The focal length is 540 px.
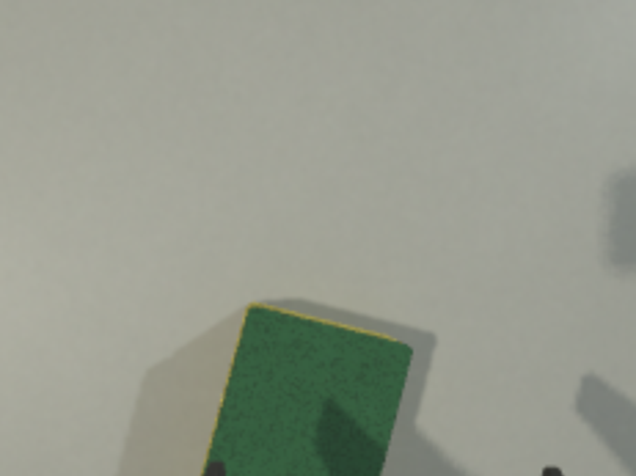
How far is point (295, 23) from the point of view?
215mm

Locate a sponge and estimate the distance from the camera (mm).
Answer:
(304, 449), 180 mm

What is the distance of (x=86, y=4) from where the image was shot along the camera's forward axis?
204 mm

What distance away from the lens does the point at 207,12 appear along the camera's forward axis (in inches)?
8.29

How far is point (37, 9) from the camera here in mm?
202
